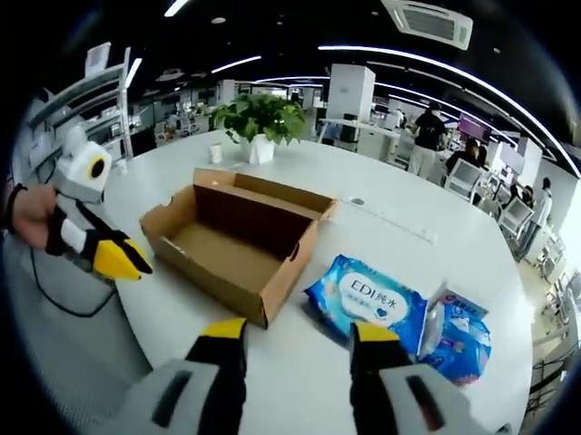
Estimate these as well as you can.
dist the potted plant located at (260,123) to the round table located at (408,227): 23 in.
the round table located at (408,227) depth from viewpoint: 18 in.
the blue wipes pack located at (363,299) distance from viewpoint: 10 in.
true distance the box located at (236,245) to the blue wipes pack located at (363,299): 10 in.
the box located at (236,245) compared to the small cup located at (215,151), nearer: The box.
